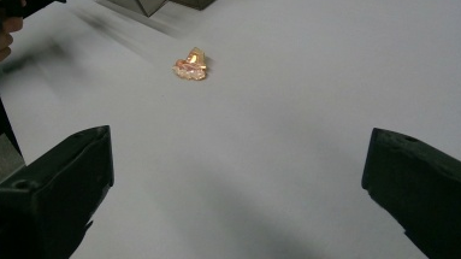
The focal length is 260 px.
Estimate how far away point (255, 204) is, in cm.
15.5
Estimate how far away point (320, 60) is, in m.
0.206
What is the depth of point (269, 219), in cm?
14.7
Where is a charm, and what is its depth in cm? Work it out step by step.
Location: (188, 69)
Opposite edges: (180, 76), (204, 59)
Apparent size = sqrt((204 - 180)**2 + (76 - 59)**2) = 29 px
Actual size ~ 2.7 cm
Distance from the camera = focal length * actual size / apparent size = 260 * 2.7 / 29 = 24.2 cm
